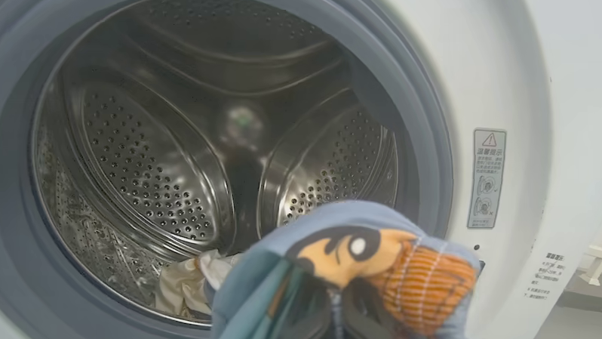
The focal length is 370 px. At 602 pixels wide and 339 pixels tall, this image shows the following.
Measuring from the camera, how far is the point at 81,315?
11.54 inches

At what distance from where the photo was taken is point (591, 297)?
129.2cm

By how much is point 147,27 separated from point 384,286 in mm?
553

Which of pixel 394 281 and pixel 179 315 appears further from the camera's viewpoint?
pixel 179 315

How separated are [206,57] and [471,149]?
407 millimetres

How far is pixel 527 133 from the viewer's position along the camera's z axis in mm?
253

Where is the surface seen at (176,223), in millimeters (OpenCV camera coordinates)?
(-202, 91, 622)

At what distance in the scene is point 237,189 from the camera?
0.609 meters

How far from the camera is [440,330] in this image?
69 mm

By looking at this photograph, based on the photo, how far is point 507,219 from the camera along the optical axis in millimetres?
279

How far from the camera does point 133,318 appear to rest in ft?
1.113

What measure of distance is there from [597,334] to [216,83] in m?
1.504

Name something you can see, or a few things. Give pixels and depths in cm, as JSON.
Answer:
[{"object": "drum", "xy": [187, 127], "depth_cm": 58.8}, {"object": "blue garment", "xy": [377, 276], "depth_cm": 7.6}]

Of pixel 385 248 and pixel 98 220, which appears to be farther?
pixel 98 220

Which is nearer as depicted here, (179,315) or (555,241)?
(555,241)

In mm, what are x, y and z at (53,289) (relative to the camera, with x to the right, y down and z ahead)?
(-186, 91, 285)

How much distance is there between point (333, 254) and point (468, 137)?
21.7 cm

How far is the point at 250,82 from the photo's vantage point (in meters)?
0.563
